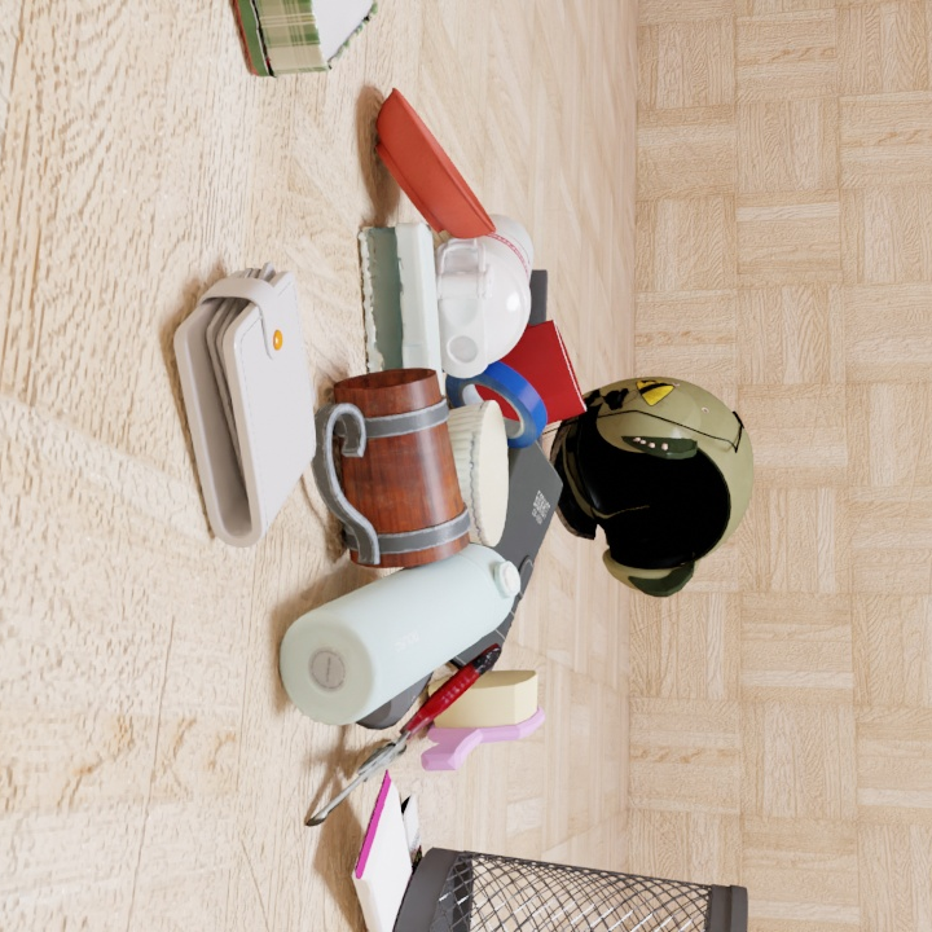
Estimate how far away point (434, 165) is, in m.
0.82
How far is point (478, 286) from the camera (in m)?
0.92
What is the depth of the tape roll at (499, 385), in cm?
97.7
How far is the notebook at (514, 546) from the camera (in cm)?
107.0
